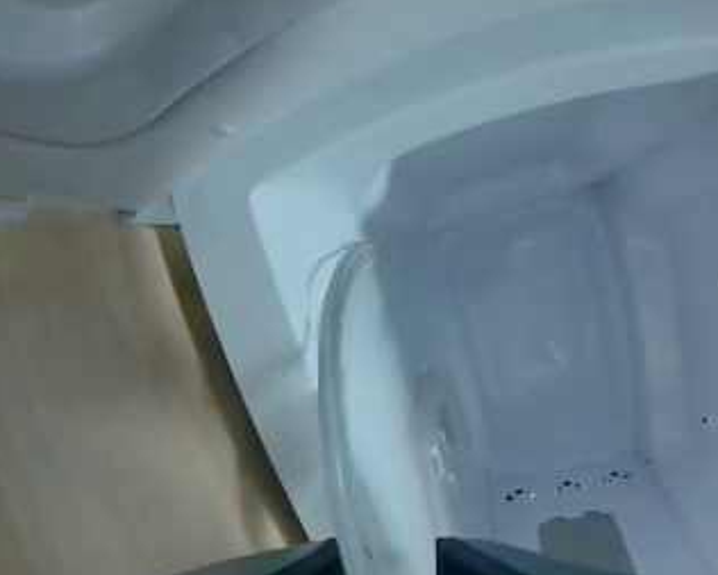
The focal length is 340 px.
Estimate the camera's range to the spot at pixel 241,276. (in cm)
Its depth is about 9.9 cm.

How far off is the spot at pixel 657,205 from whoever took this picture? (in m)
0.198 m, roughly.

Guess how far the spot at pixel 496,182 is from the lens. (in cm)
26.2 cm from the camera.

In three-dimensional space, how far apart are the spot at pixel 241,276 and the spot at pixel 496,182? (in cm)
They're about 22.9 cm apart.

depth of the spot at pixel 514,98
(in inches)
That's 3.3 in.

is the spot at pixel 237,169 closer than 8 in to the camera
Yep

